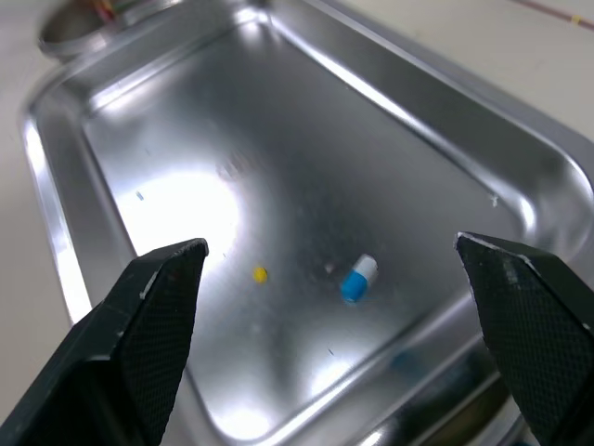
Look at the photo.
**Question:** Whats the length of the blue-white capsule seen at (358, 277)
Measure in mm. Answer in JSON.
**Answer:** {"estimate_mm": 22}

